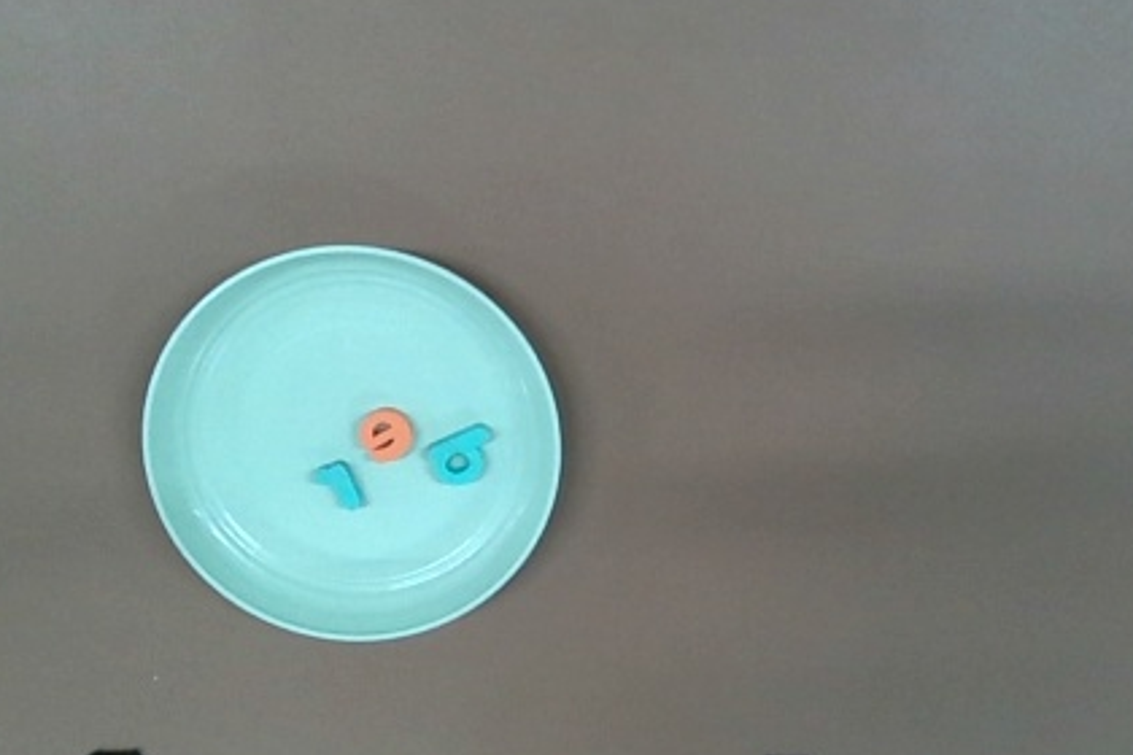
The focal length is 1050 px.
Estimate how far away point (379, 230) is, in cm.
49.6
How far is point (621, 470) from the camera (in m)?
0.533
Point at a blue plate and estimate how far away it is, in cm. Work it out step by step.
Pixel: (354, 435)
Edge pixels: (206, 297), (498, 589)
Size in the image = √((498 - 206)² + (589 - 297)²) = 413 px
Actual size ≈ 20.0 cm
Depth = focal length · actual size / size in the image = 1050 · 20.0 / 413 = 50.8 cm
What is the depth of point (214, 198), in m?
0.490
